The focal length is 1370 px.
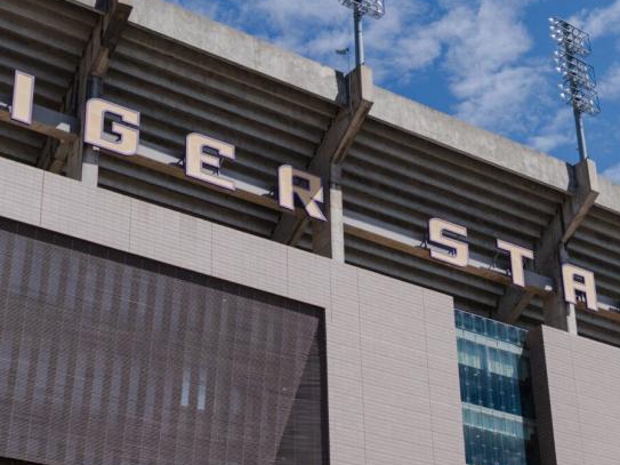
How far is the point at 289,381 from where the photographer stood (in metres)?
54.4

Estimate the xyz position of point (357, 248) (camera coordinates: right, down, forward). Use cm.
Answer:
(231, 77, 6635)

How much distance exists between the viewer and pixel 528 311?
7196 cm

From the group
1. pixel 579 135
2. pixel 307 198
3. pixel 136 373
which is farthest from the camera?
pixel 579 135

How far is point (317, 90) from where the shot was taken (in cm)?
6084

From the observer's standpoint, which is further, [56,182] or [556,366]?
[556,366]

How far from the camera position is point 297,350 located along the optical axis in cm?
5513

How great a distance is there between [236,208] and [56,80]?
1029 cm

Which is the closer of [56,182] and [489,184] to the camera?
[56,182]

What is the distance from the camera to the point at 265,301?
5496 cm

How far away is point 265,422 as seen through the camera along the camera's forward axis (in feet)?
175

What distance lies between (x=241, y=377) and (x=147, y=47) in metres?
14.4

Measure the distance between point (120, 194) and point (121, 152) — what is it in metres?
2.26

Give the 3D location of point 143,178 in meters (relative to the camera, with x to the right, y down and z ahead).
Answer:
(-7.04, -2.29, 59.66)

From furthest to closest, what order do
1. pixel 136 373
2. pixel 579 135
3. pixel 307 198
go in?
pixel 579 135
pixel 307 198
pixel 136 373

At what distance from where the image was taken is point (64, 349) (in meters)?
49.1

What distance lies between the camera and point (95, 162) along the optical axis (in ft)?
182

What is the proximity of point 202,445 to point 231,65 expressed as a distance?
54.9 feet

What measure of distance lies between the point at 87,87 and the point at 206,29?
5818 millimetres

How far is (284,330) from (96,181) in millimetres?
9471

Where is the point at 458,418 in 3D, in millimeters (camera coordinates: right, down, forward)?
(6285, 7906, 58083)

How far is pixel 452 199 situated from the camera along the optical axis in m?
66.9

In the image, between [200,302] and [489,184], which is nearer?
[200,302]
